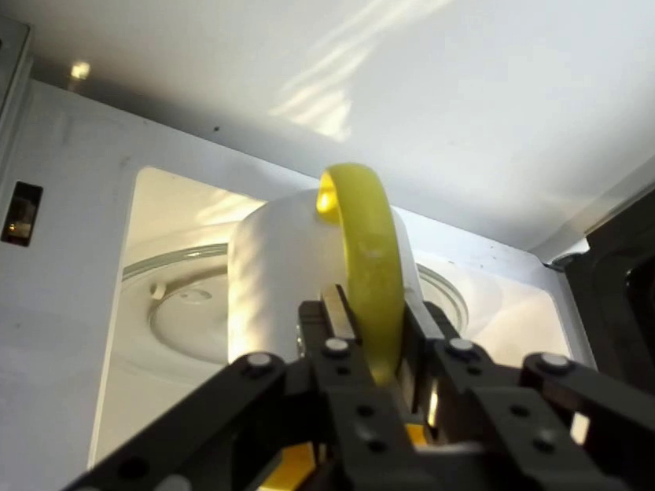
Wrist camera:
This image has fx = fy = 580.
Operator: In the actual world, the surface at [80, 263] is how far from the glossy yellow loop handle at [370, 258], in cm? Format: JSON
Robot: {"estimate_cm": 11.2}
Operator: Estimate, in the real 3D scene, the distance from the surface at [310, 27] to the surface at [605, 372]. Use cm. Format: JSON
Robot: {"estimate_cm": 25.8}
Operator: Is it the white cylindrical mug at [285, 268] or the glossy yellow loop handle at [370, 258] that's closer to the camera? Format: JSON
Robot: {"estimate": "glossy yellow loop handle"}
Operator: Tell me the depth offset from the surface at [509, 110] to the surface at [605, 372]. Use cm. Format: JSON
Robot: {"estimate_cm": 5.1}
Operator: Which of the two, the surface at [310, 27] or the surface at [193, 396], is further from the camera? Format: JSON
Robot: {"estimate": "surface at [310, 27]"}
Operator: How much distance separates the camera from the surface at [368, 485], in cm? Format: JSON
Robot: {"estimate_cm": 8.2}
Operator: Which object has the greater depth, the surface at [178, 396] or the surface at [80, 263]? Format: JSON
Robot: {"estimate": "surface at [178, 396]"}
